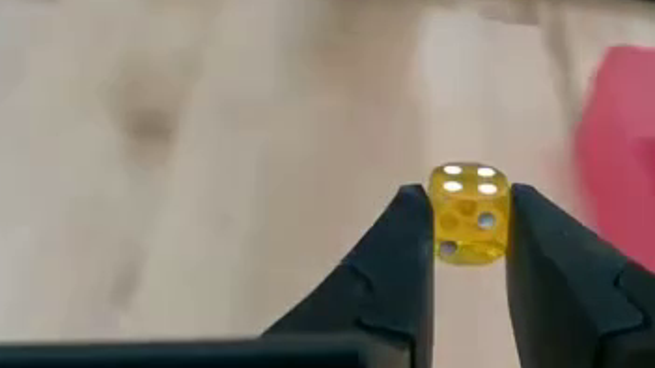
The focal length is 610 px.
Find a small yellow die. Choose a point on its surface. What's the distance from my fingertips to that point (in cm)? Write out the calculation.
Where the fingertips would meet: at (474, 212), depth ≈ 10.9 cm
Small yellow die: at (469, 185), depth ≈ 10.3 cm
Forward = object depth − fingertip depth = 10.3 − 10.9 = -0.6 cm
Right of the fingertips ≈ -0.1 cm
Down from the fingertips ≈ -0.6 cm
Total distance = √(forward² + right² + down²) = √((-0.6)² + (-0.1)² + (-0.6)²) = 0.9 cm
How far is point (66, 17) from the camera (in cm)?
37.0
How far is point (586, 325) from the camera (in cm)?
6.5
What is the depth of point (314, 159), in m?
0.338
